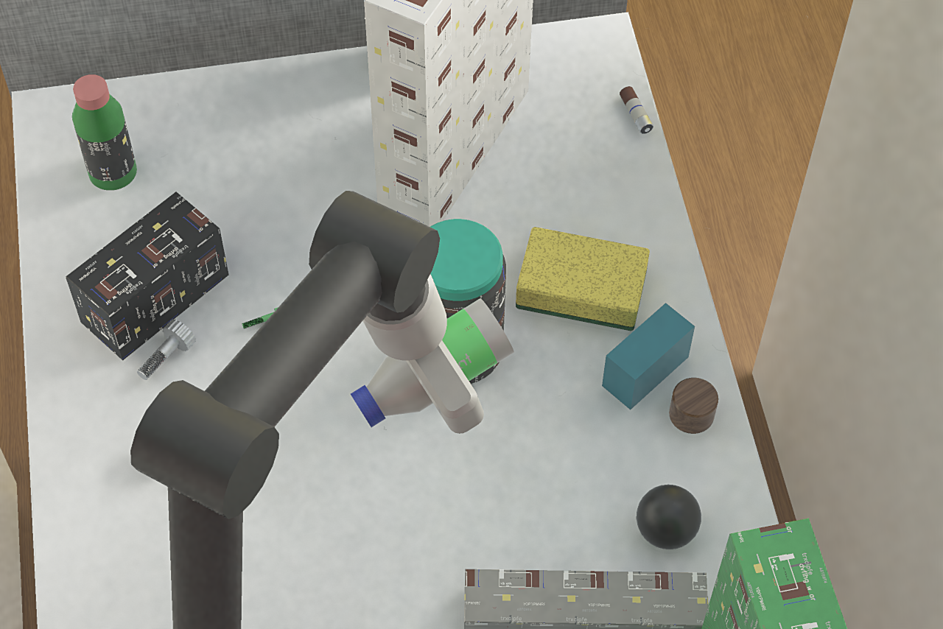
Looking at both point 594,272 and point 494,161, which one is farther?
point 494,161

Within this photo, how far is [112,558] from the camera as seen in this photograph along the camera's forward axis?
1473 millimetres

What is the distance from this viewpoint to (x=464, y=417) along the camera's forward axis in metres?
1.240

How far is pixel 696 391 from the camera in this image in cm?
152.5

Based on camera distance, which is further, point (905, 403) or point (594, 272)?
point (905, 403)

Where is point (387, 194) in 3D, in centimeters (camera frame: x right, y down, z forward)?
(-7.6, -10.9, 161.5)

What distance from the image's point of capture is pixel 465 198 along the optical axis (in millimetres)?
1672

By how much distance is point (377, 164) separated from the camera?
158.5 centimetres

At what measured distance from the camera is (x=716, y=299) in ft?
8.433

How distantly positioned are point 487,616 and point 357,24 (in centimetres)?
67.4

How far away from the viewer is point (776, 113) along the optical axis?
9.037ft

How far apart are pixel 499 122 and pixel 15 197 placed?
3.920 feet

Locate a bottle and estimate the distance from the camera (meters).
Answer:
(102,135), 1.605 meters

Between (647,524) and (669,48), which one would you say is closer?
(647,524)

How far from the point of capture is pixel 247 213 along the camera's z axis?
65.38 inches

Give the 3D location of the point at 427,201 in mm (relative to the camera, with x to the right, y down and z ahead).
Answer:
(-39, -101, 1592)

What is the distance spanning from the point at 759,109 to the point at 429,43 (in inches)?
55.92

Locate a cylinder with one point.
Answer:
(693,405)

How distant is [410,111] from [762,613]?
1.749 ft
